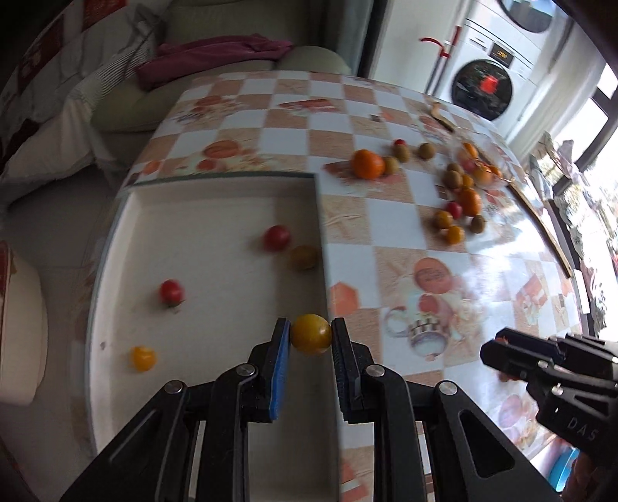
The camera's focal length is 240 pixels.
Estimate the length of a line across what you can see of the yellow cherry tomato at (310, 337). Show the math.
Actual span ~ 2.1 cm
Edge pixels: (310, 313), (310, 354)
Span in the image = 354 - 313 = 41 px
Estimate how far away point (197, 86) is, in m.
0.357
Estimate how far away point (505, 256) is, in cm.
25.5
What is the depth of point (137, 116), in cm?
53.7
